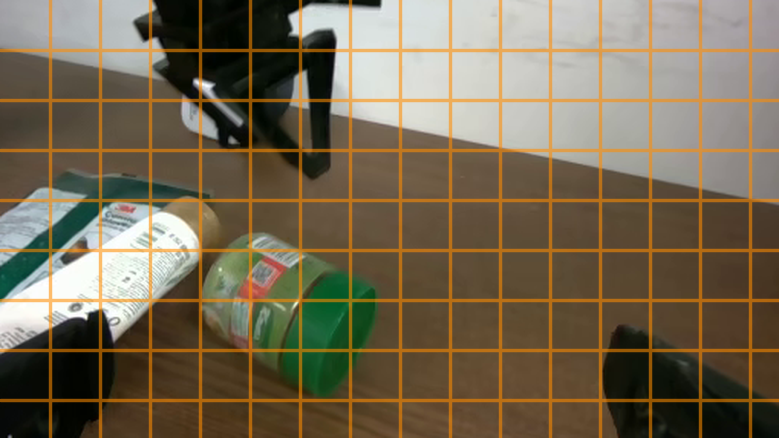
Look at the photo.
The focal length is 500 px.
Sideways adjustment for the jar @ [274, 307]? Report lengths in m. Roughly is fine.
left by 0.04 metres
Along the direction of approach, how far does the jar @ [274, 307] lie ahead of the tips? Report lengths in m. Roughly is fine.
~0.14 metres
